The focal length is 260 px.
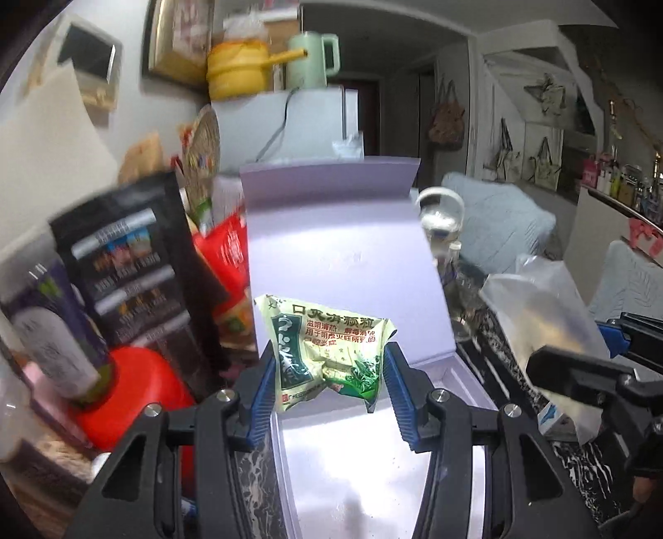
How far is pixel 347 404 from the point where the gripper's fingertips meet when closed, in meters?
0.174

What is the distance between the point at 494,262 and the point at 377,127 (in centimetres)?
345.0

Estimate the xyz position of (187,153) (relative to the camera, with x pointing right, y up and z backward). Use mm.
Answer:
(-244, 217, -348)

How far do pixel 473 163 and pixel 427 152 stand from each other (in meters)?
1.115

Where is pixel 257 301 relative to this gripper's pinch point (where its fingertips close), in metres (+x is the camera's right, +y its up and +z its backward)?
(-0.033, 0.025, 0.018)

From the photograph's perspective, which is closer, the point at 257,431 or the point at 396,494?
the point at 257,431

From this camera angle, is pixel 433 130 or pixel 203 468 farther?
pixel 433 130

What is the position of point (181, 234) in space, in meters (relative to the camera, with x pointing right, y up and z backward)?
(-0.138, 0.042, -0.204)

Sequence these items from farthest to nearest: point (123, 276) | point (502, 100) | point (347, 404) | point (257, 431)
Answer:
1. point (502, 100)
2. point (347, 404)
3. point (123, 276)
4. point (257, 431)

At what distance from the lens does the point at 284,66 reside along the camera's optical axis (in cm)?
69.3

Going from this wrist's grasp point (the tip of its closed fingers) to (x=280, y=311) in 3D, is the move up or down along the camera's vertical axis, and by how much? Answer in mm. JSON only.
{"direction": "up", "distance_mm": 21}

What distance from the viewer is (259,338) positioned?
251 millimetres

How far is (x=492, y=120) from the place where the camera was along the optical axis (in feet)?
4.385

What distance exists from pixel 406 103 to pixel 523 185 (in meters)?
1.829

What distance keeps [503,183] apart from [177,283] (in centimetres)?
210.6

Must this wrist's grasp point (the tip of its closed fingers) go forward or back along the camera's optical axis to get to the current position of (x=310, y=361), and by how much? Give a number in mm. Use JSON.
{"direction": "back", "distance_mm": 24}

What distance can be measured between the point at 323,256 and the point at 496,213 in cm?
54.7

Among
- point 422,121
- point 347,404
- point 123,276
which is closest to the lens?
point 123,276

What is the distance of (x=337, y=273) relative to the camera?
0.282 m

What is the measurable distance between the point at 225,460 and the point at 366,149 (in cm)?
391.1

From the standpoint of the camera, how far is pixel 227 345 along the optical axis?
27.4 cm

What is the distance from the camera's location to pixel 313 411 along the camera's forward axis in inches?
10.16

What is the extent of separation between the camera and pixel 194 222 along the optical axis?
1.415 feet

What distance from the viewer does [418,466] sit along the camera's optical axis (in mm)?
203

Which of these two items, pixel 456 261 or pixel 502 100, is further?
pixel 502 100

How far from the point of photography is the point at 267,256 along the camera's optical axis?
0.279 meters

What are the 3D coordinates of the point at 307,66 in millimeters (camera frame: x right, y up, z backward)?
(-78, 732, -641)
